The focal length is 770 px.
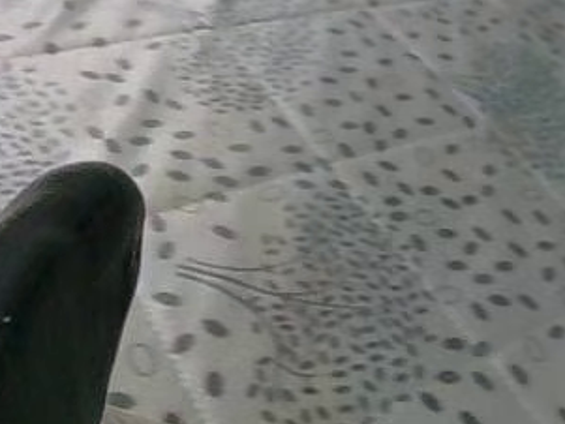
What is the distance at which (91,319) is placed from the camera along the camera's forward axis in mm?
86

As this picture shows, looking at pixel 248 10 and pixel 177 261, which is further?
pixel 248 10

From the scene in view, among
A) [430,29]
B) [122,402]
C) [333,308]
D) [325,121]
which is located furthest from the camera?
[430,29]

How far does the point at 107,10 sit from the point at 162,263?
0.500ft

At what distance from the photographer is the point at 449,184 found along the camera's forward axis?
32.8 centimetres

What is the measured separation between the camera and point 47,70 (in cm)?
32.4

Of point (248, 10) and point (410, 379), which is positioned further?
point (248, 10)

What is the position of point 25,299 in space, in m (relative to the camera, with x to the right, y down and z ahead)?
(-0.023, 0.008, 0.070)

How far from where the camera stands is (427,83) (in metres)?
0.378

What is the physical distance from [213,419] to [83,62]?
173 mm

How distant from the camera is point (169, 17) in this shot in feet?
1.207

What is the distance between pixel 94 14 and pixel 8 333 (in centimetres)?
31.5

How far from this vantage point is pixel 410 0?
17.04 inches

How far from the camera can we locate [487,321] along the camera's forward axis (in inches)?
11.01

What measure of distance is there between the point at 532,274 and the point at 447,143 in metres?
0.077

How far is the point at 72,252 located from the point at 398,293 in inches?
8.34

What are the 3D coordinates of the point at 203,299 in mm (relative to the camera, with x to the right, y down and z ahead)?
(-26, 29, 260)

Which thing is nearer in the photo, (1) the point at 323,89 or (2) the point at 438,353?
(2) the point at 438,353

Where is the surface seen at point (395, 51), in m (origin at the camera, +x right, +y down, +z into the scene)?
(0.059, -0.083, 0.391)

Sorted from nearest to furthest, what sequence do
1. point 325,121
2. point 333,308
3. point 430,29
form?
1. point 333,308
2. point 325,121
3. point 430,29

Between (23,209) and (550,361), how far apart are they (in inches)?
9.16

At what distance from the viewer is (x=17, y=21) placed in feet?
1.122

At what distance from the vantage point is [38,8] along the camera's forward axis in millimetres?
351
